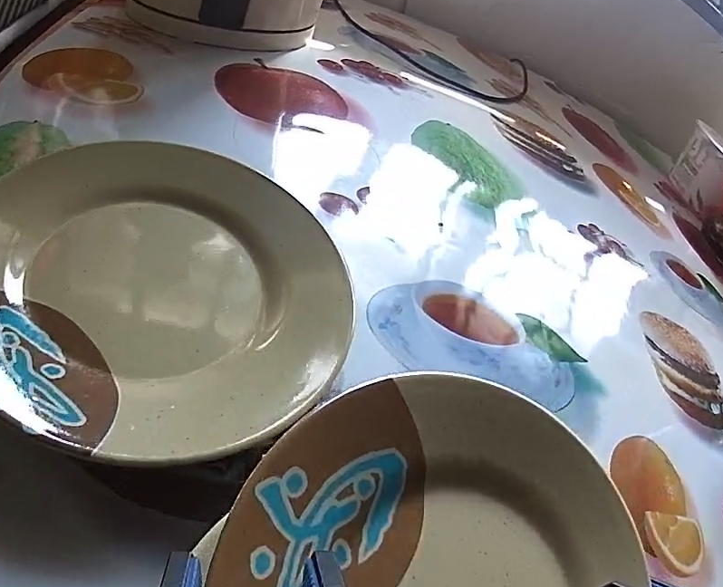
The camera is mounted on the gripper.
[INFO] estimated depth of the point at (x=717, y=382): 341 millimeters
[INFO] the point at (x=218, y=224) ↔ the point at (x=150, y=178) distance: 36 millimeters
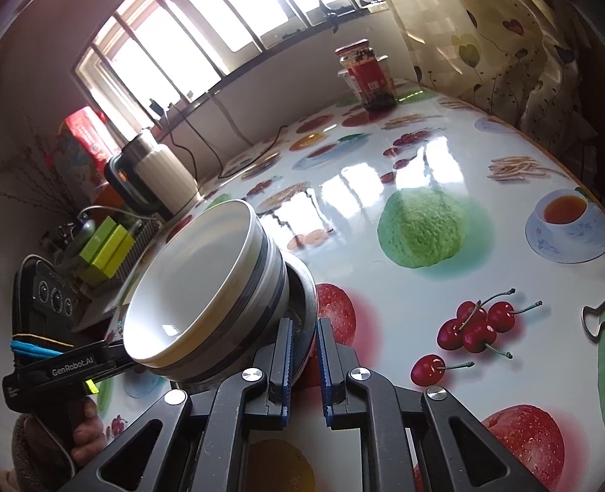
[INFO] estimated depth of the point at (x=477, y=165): 181 millimeters
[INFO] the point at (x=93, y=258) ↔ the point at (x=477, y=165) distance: 823 millimeters
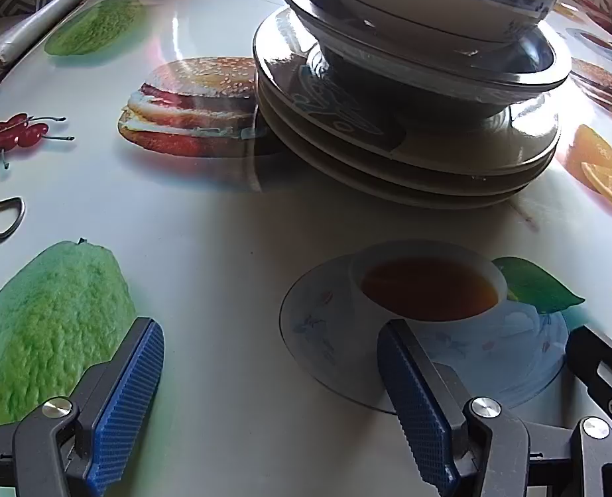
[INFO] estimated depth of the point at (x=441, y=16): 116 millimeters
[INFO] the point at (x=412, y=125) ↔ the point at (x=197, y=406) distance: 120 millimeters
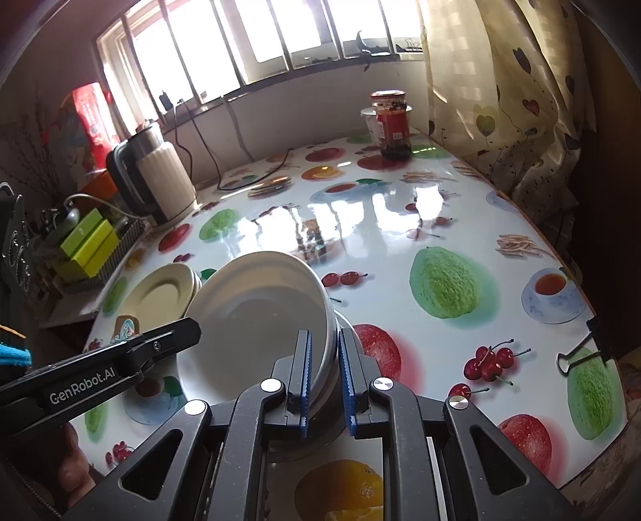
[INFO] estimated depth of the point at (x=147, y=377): 225 millimeters
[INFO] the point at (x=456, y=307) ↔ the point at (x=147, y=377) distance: 349 millimeters
